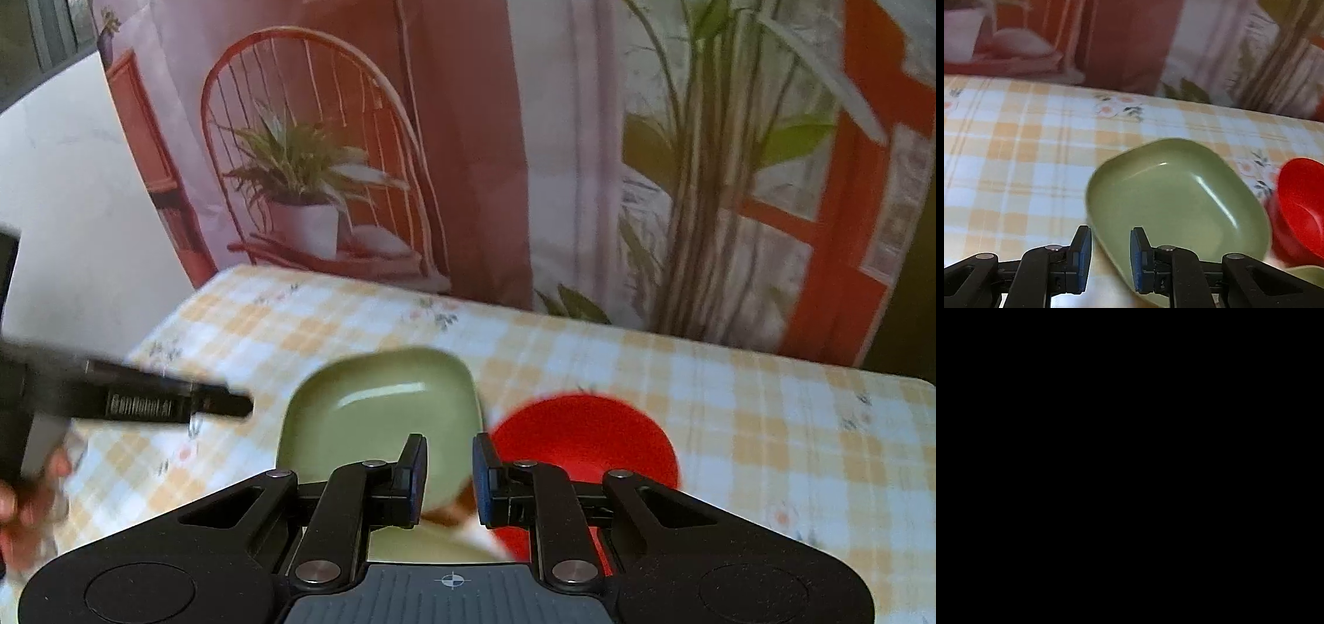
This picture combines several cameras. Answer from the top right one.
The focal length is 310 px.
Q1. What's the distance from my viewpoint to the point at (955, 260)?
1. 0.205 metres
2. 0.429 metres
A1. 1

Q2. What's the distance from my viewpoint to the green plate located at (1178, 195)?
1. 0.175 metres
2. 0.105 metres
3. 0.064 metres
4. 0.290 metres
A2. 4

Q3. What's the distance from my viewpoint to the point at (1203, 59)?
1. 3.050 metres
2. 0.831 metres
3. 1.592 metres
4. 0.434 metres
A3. 4

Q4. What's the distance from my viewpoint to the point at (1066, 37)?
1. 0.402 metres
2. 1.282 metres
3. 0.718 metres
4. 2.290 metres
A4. 1

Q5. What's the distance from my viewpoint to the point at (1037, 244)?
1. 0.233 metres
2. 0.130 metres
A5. 1

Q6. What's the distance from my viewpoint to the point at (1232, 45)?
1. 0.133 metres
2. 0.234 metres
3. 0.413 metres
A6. 3

